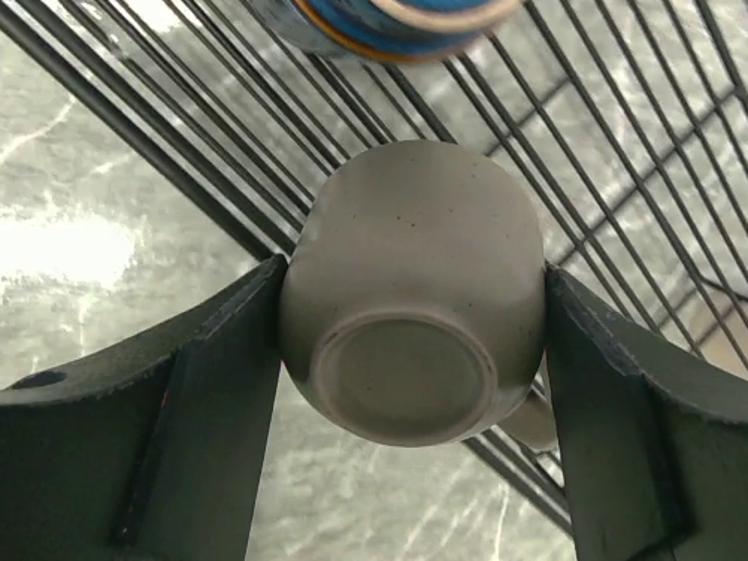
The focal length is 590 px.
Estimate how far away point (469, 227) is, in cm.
12.2
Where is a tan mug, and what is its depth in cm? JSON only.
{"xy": [412, 302], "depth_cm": 10.8}
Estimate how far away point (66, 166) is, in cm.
28.6
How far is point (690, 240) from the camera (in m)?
0.471
